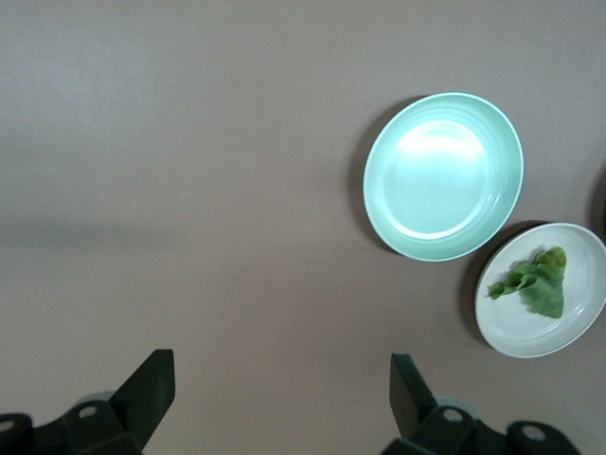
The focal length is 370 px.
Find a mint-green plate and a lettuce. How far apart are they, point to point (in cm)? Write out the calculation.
Mint-green plate: at (445, 170), depth ~ 44.9 cm
Lettuce: at (537, 279), depth ~ 47.4 cm
Offset across the image ~ 18.9 cm
Depth offset = 47.4 - 44.9 = 2.5 cm
Distance = sqrt(offset across the image**2 + depth offset**2) = sqrt(18.9**2 + 2.5**2) = 19.1 cm
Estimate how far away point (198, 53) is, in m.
0.381
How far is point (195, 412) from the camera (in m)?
0.500
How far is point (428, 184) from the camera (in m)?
0.451
